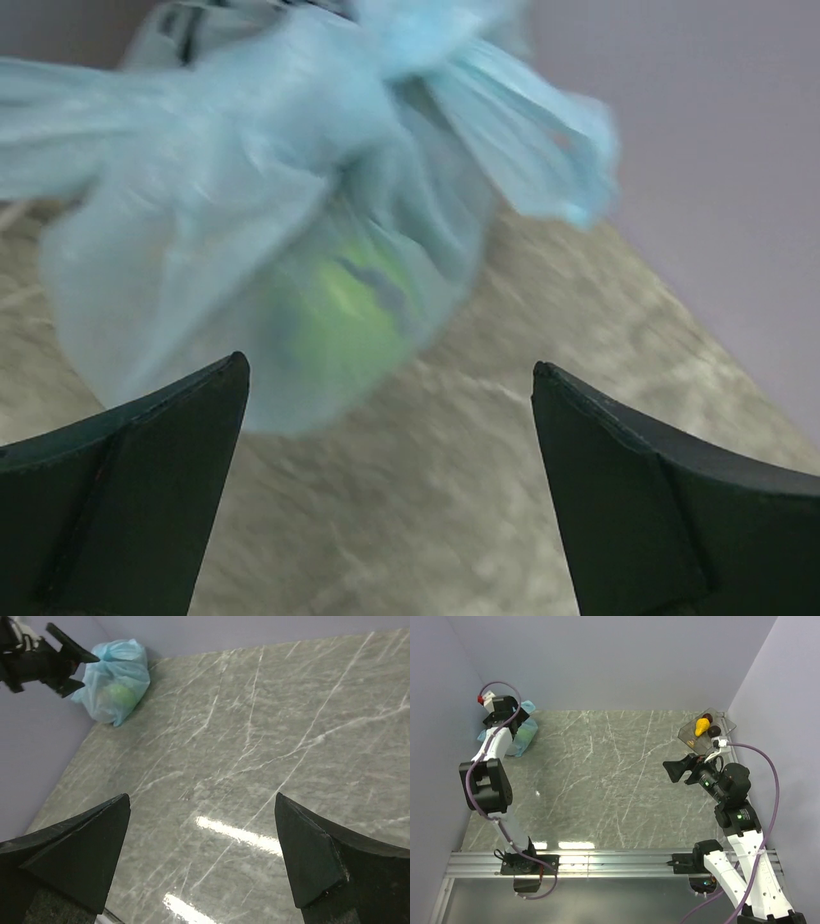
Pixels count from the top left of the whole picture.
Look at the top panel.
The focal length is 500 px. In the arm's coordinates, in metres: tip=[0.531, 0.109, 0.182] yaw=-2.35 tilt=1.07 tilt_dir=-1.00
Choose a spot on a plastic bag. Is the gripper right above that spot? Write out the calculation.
Plastic bag: at (243, 231)
Going straight down, the gripper lands at: (325, 375)
Offset right in the picture: about -0.042 m
Offset up in the picture: about 0.050 m
Picture right, in the arm's axes = (cos(yaw), sin(yaw)) = (cos(-2.35), sin(-2.35)) = (-0.703, -0.711)
Picture up, in the arm's axes = (-sin(yaw), cos(yaw)) = (0.711, -0.703)
Move = offset right * picture right + offset up * picture up = -0.042 * (-0.703, -0.711) + 0.050 * (0.711, -0.703) = (0.065, -0.005) m
New position = tip + move = (0.531, 0.109) + (0.065, -0.005) = (0.596, 0.104) m
Length of the move = sqrt(0.065^2 + (-0.005)^2) = 0.065 m
Lined up (within 0.02 m)? 0.065 >= 0.02, so no
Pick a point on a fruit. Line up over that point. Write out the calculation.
Fruit: at (339, 308)
Going straight down, the gripper lands at: (325, 375)
Offset right in the picture: about 0.003 m
Offset up in the picture: about 0.030 m
Picture right, in the arm's axes = (cos(yaw), sin(yaw)) = (cos(-2.35), sin(-2.35)) = (-0.703, -0.711)
Picture up, in the arm's axes = (-sin(yaw), cos(yaw)) = (0.711, -0.703)
Move = offset right * picture right + offset up * picture up = 0.003 * (-0.703, -0.711) + 0.030 * (0.711, -0.703) = (0.019, -0.023) m
New position = tip + move = (0.531, 0.109) + (0.019, -0.023) = (0.550, 0.086) m
Length of the move = sqrt(0.019^2 + (-0.023)^2) = 0.030 m
Lined up to begin with (within 0.02 m)? 0.030 >= 0.02, so no
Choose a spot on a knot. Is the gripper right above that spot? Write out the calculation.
Knot: at (397, 32)
Going straight down, the gripper lands at: (325, 375)
Offset right in the picture: about 0.004 m
Offset up in the picture: about 0.119 m
Picture right, in the arm's axes = (cos(yaw), sin(yaw)) = (cos(-2.35), sin(-2.35)) = (-0.703, -0.711)
Picture up, in the arm's axes = (-sin(yaw), cos(yaw)) = (0.711, -0.703)
Move = offset right * picture right + offset up * picture up = 0.004 * (-0.703, -0.711) + 0.119 * (0.711, -0.703) = (0.082, -0.087) m
New position = tip + move = (0.531, 0.109) + (0.082, -0.087) = (0.613, 0.022) m
Length of the move = sqrt(0.082^2 + (-0.087)^2) = 0.120 m
Lined up (within 0.02 m)? 0.120 >= 0.02, so no
